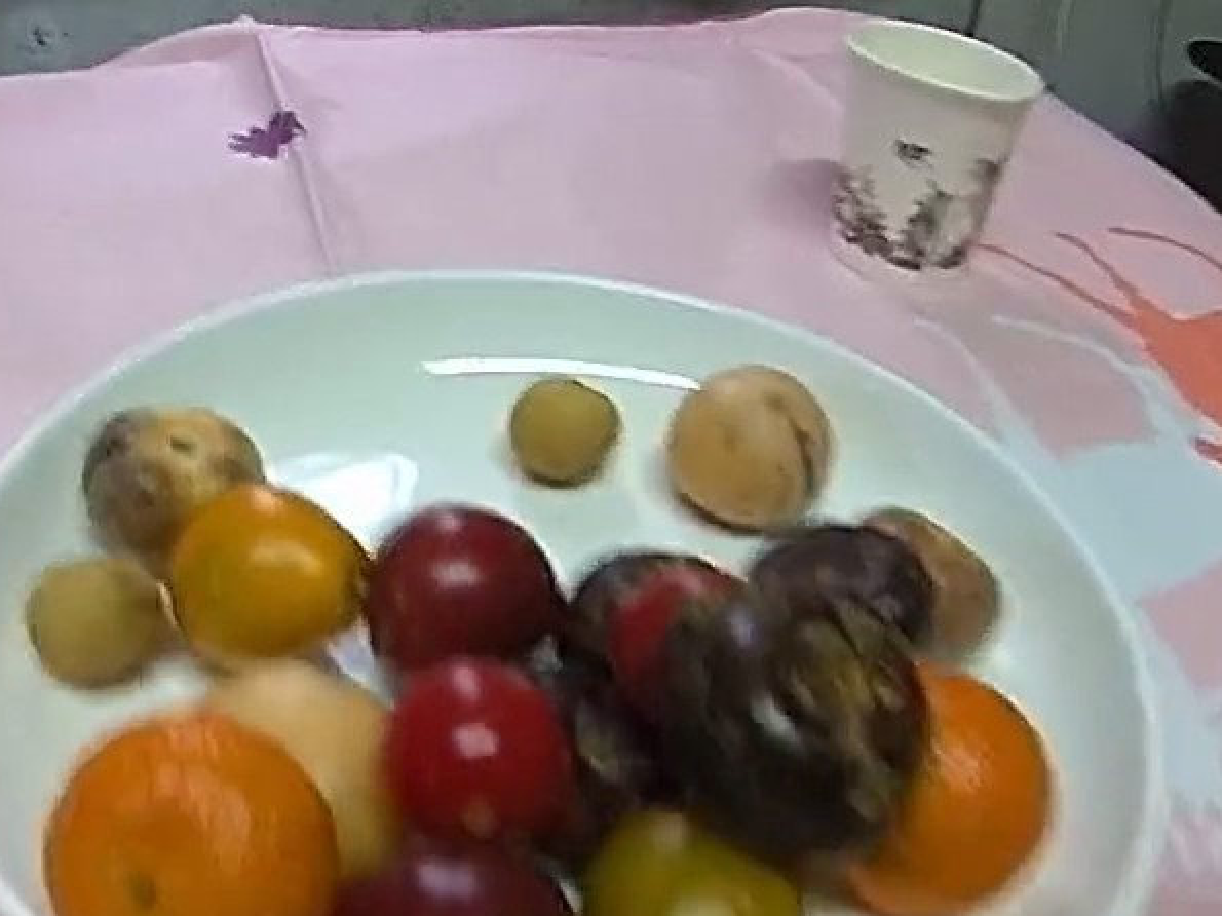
Question: Does a leftward nudge carry the white plate at x=372, y=395 away from the centre or toward the centre of the image? Format: JSON
Answer: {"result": "away from the centre"}

Question: After the wrist spins the camera 180 degrees about its viewing axis, where does the white plate at x=372, y=395 appear, right or left? Format: JSON
Answer: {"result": "right"}

Question: Would a person facing the camera see the paper cup at x=943, y=107 to the left of the red tomato at x=475, y=728? Format: JSON
Answer: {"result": "yes"}

Question: If the paper cup at x=943, y=107 were moved slightly rightward in the frame, would it get farther from the red tomato at x=475, y=728 in the image? Format: JSON
Answer: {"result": "yes"}

Question: With only the camera's flash as light, would the red tomato at x=475, y=728 receive more flash light than the paper cup at x=943, y=107? Format: JSON
Answer: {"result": "yes"}

